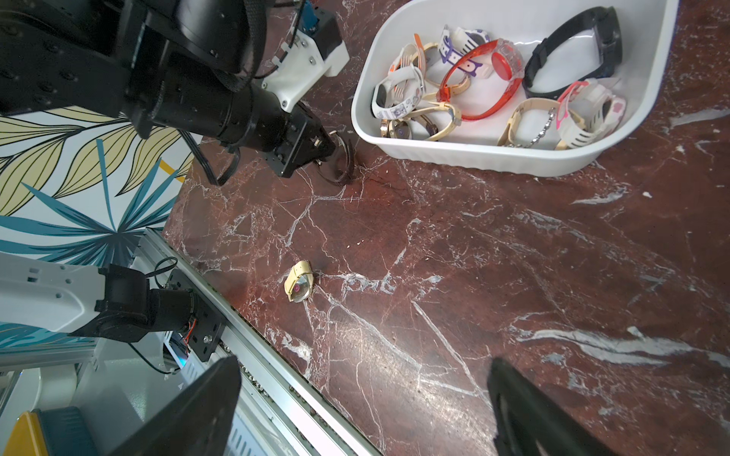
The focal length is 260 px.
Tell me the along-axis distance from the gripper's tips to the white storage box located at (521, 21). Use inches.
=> 10.3
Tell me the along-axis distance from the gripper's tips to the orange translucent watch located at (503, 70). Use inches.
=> 9.0
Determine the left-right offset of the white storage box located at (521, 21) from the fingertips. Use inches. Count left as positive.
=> -6.5
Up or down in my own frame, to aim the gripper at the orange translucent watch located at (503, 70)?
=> up
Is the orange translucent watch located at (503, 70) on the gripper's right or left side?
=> right
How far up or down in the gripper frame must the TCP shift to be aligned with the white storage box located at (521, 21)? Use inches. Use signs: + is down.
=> -5.7
